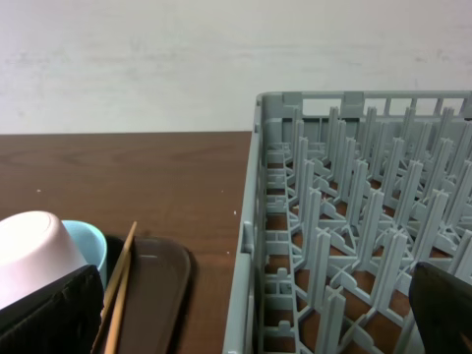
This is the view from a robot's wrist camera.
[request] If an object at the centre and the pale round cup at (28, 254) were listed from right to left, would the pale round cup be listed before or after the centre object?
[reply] After
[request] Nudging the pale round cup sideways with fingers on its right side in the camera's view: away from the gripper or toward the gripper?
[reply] Away from the gripper
